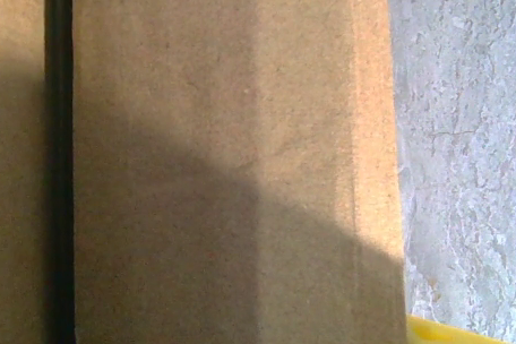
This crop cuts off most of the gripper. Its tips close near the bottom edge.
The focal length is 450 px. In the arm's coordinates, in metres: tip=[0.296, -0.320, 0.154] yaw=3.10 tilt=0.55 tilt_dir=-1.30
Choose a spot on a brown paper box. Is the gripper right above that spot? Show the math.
Brown paper box: at (239, 254)
Spot straight below the gripper: (232, 339)
Error right in the picture ≈ 0.007 m
Error up in the picture ≈ 0.021 m
Picture right, in the arm's axes = (cos(yaw), sin(yaw)) = (cos(3.10), sin(3.10)) = (-0.999, 0.042)
Picture up, in the arm's axes = (-sin(yaw), cos(yaw)) = (-0.042, -0.999)
Move = error right × picture right + error up × picture up = 0.007 × (-0.999, 0.042) + 0.021 × (-0.042, -0.999) = (-0.008, -0.021) m
Target = tip + move = (0.296, -0.320) + (-0.008, -0.021) = (0.288, -0.341) m
Distance to move = √((-0.008)² + (-0.021)²) = 0.022 m
Lined up (within 0.02 m)? 0.022 ≥ 0.02, so no
